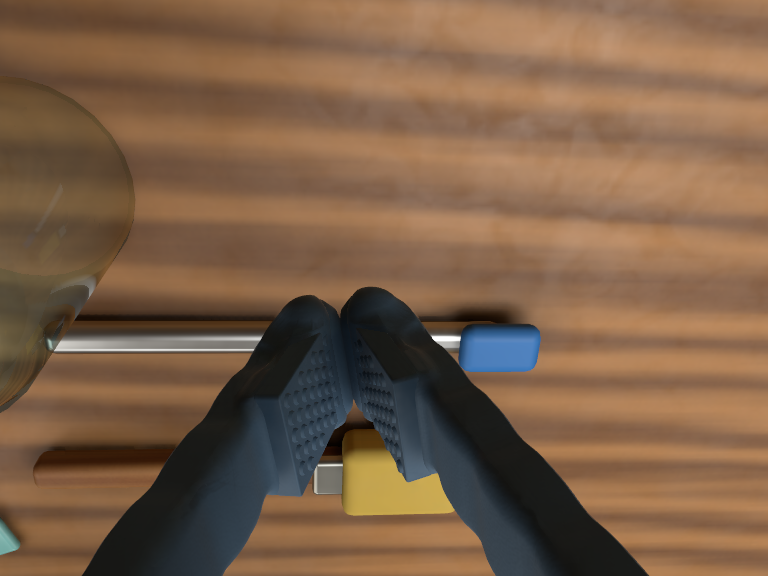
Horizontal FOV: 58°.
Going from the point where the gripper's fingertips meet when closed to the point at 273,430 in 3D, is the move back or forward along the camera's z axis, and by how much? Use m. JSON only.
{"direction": "back", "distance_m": 0.039}

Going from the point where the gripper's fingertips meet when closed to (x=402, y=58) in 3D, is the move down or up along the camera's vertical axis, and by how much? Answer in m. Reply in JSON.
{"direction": "up", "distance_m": 0.137}

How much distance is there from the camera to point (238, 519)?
12.5 centimetres

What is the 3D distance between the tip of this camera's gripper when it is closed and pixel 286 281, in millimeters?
247

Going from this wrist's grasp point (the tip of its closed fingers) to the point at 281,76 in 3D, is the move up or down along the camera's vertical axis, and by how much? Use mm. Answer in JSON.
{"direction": "up", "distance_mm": 127}

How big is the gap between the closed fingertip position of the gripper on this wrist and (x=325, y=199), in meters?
0.231

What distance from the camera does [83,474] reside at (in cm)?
44.2

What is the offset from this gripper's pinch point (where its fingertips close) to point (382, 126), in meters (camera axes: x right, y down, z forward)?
(0.009, -0.104, 0.204)

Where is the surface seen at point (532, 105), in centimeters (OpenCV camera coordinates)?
(8.3, -10.1, 38.1)

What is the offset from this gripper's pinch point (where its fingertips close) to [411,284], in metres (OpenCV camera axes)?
(0.026, -0.017, 0.249)

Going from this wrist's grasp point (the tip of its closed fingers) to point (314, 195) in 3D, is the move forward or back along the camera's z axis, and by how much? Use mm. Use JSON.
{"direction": "forward", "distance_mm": 218}

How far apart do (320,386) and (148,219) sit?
27.4 centimetres

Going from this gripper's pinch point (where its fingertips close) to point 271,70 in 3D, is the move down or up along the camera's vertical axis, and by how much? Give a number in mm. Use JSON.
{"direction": "up", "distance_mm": 130}

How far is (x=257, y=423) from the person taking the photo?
0.135 metres

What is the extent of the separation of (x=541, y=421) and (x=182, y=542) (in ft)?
1.325

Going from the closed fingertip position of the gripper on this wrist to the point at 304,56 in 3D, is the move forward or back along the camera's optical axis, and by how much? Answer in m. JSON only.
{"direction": "forward", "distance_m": 0.184}

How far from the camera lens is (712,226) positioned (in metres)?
0.424

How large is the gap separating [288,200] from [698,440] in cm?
34.4

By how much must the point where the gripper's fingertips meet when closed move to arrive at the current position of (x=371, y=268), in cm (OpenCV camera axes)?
(0.2, -2.7, 24.2)

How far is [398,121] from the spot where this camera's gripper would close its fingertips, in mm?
230
